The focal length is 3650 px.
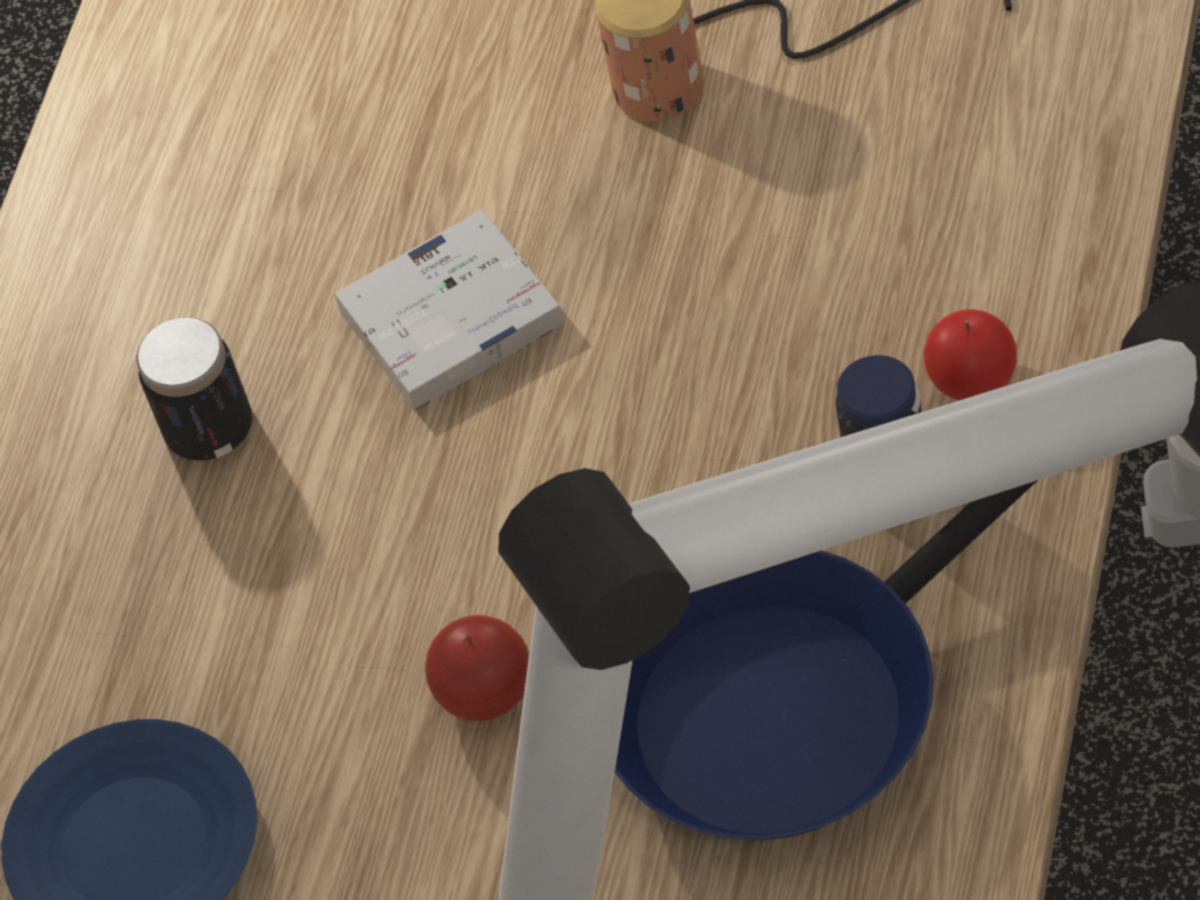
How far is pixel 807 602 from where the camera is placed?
263.0 centimetres

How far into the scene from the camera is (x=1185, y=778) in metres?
3.267

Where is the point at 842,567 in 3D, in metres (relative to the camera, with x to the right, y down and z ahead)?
(0.173, 0.084, 2.605)

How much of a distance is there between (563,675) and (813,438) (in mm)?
710

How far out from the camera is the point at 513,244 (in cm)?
286.6

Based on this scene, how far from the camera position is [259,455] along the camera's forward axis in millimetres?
2784

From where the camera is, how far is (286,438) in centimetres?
279.0

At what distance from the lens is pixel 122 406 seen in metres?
2.829

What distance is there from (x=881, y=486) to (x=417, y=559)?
713mm

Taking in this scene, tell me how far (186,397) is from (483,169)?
0.343 m

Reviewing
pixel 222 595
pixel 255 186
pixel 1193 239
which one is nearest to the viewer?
pixel 222 595

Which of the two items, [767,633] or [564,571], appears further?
[767,633]

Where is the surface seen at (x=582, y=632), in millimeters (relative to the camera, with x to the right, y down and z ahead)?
(-9, 99, 1982)

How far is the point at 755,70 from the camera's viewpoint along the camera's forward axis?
9.623 feet

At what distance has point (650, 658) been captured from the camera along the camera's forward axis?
8.592ft

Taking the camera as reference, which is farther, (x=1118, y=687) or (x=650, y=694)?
(x=1118, y=687)

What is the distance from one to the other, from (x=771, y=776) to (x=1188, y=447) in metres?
0.471
